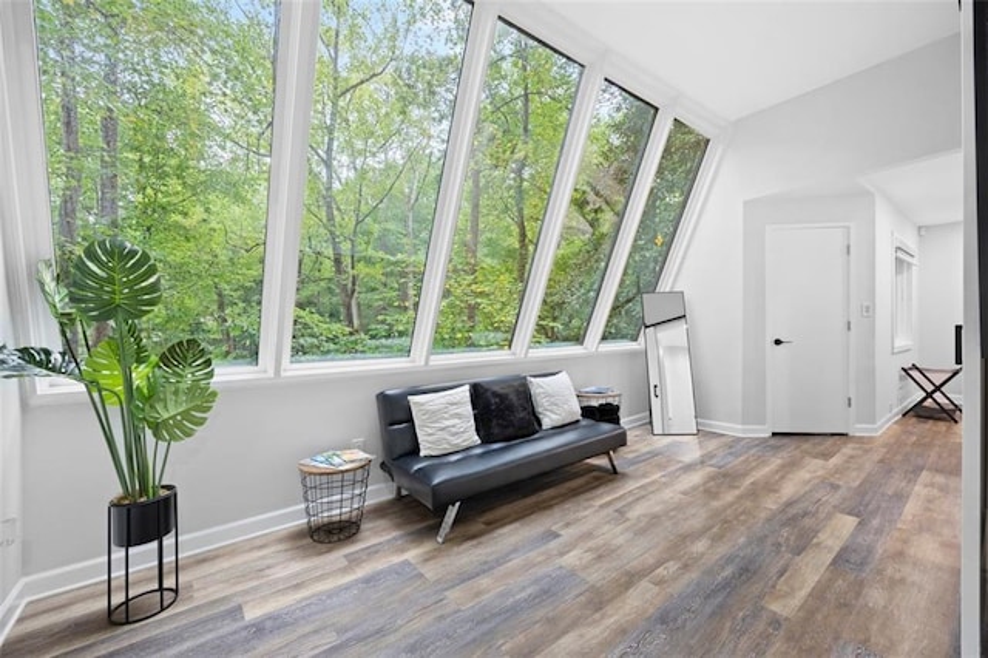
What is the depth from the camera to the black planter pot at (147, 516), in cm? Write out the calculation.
Opposite edges: (110, 531), (175, 510)
Actual size across the line of sight ≈ 29.5 cm
Size in pixels = sqrt((175 - 110)^2 + (531 - 510)^2) = 68 px
Focal length ≈ 420 px
Distance = focal length * actual size / size in pixels = 420 * 29.5 / 68 = 182.2 cm
